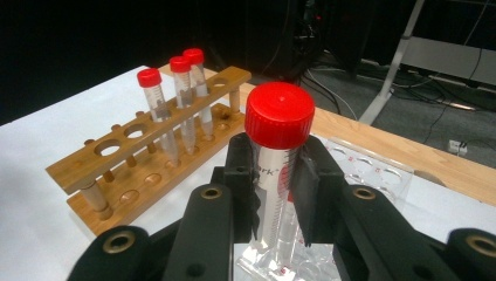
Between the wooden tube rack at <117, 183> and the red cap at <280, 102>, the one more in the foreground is the red cap.
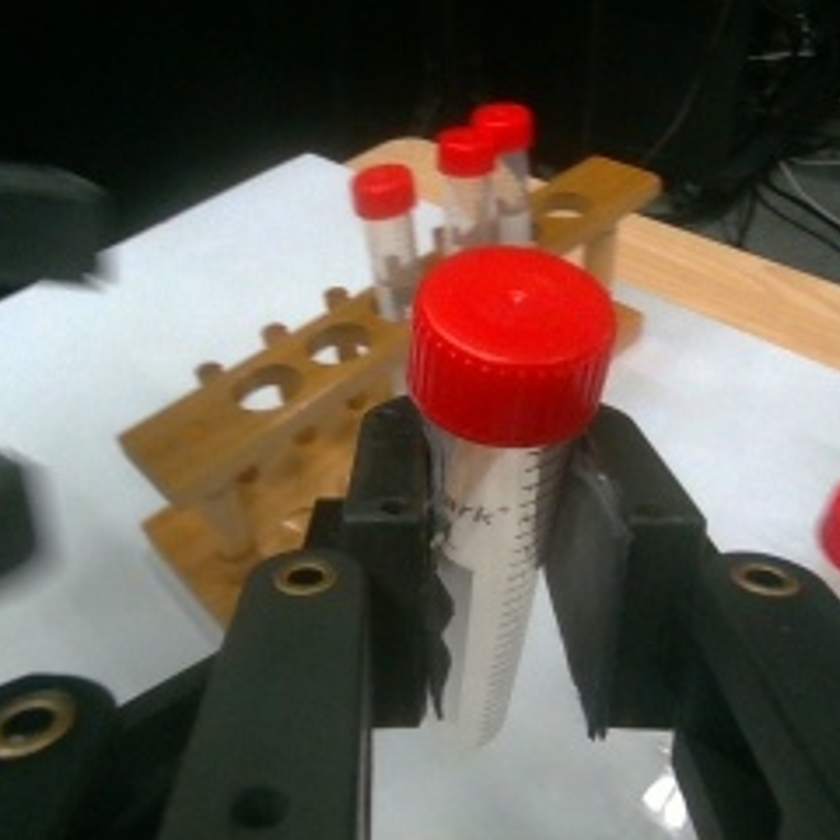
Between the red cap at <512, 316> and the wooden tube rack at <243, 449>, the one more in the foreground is the red cap.
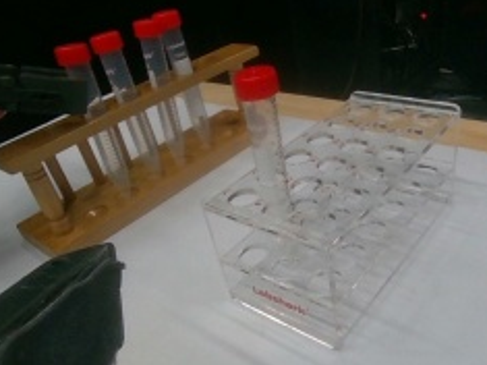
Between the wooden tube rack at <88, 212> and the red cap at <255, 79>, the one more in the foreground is the red cap.
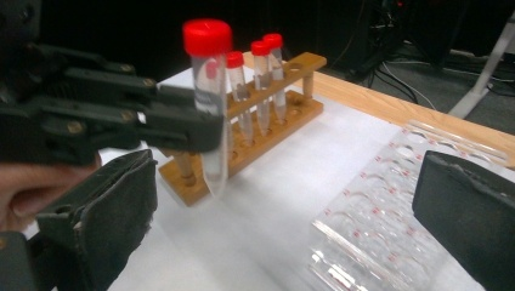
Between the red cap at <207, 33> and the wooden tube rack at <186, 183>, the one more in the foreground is the red cap.
